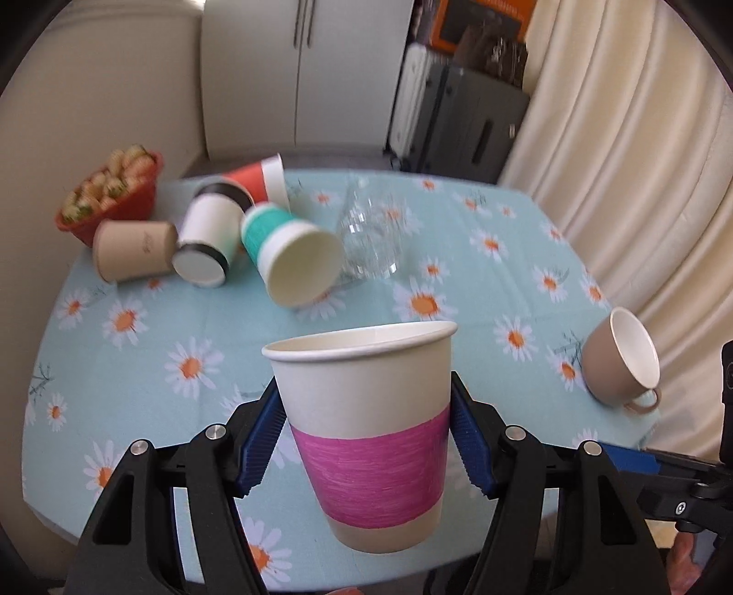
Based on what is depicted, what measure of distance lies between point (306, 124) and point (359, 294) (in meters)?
1.41

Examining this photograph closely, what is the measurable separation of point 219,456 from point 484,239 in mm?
387

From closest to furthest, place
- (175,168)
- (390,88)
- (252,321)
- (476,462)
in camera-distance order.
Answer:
(476,462), (252,321), (175,168), (390,88)

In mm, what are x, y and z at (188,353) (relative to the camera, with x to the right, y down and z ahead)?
(-154, 40, 206)

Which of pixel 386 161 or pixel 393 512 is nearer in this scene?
pixel 393 512

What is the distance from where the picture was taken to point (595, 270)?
2.442 feet

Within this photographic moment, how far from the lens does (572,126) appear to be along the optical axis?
66.4 cm

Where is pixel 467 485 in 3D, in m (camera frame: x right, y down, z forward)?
(0.076, 0.136, 0.174)

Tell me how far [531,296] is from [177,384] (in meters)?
0.39

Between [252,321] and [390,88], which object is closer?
[252,321]

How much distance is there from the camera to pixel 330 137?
1.35 meters

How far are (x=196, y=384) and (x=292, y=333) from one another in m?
0.09

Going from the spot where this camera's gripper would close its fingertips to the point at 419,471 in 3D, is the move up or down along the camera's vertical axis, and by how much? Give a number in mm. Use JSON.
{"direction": "down", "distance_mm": 21}

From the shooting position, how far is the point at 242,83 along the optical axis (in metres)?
0.98

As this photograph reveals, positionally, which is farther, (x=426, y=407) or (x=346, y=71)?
(x=346, y=71)

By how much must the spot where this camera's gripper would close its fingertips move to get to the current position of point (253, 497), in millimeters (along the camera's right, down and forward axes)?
(-78, 96, 19)

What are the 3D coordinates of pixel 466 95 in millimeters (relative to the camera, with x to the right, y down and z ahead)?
(372, -795, 805)

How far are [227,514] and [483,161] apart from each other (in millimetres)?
1317

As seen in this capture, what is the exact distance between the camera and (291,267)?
0.710 ft

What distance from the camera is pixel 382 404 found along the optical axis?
0.247 ft

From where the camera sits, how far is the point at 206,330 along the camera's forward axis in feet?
0.73

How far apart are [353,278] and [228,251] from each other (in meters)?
0.13

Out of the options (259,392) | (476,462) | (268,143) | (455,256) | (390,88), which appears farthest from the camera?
(268,143)

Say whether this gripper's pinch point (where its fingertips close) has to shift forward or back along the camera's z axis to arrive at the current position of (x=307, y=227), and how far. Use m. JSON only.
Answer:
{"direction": "forward", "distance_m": 0.084}

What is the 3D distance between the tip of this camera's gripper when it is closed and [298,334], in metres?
0.12

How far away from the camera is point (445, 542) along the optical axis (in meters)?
0.14

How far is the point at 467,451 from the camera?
84mm
